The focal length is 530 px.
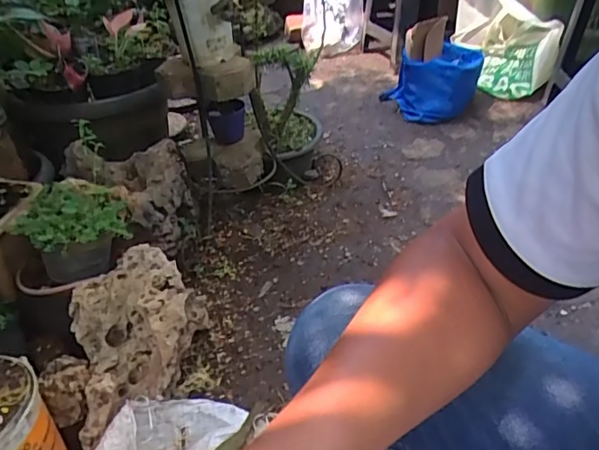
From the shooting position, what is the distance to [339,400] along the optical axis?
0.884ft

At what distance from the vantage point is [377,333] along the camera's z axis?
31.9 centimetres

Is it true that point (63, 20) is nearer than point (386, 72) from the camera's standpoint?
Yes

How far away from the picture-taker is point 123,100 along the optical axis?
45.46 inches

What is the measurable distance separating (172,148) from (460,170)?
0.813m

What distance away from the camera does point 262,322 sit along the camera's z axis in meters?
1.017

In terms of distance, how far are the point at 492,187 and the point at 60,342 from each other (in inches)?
29.39

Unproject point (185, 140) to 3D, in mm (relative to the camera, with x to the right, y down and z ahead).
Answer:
(-368, -273, 1698)

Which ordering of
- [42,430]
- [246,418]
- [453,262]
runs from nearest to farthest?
[453,262] → [42,430] → [246,418]

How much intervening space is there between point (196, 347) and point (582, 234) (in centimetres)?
78.3

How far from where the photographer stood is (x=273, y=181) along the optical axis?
4.365 ft

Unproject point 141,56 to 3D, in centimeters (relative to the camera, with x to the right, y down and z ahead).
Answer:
(-36.4, -38.6, 121.0)

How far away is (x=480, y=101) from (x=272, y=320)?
1.201 metres

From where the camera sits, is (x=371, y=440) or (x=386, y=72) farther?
(x=386, y=72)

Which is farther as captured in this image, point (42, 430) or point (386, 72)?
point (386, 72)

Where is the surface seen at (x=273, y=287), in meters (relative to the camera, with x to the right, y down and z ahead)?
(-0.054, 0.132, 1.100)

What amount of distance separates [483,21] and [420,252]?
5.948 feet

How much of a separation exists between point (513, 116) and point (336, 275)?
0.943 meters

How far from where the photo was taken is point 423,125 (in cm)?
171.2

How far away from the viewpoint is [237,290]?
1.100m

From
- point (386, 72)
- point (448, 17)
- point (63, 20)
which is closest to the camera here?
point (63, 20)

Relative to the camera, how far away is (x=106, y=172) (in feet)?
3.529

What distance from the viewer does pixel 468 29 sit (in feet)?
6.355
